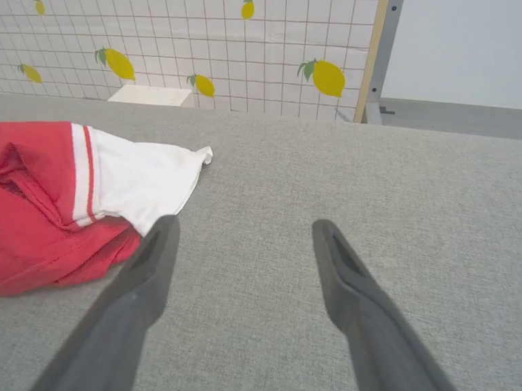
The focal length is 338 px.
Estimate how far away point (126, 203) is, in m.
0.256
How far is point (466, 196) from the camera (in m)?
0.292
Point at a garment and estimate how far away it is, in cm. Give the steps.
Location: (1, 203)
Opposite edges: (25, 121), (27, 291)
Apparent size = √((27 − 25)² + (291 − 121)²) = 170 px
Actual size ≈ 12.2 cm
Depth = focal length × actual size / apparent size = 338 × 12.2 / 170 = 24.3 cm
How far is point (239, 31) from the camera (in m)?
0.827
